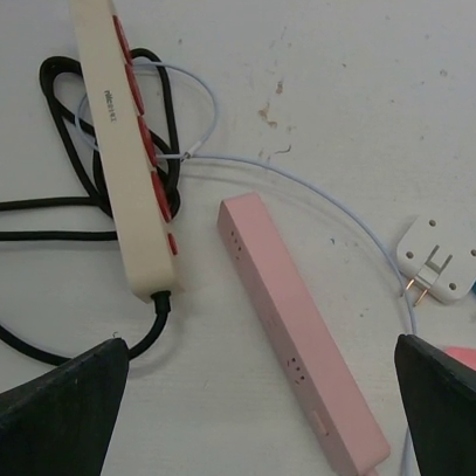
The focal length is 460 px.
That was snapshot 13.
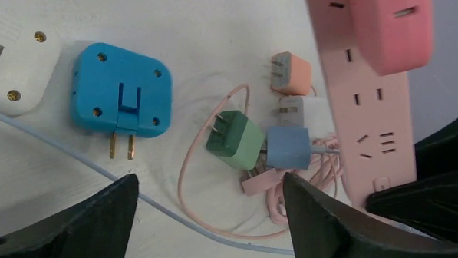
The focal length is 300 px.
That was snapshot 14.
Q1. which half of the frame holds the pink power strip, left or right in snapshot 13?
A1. right

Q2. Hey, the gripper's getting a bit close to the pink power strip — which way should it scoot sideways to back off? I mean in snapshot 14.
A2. left

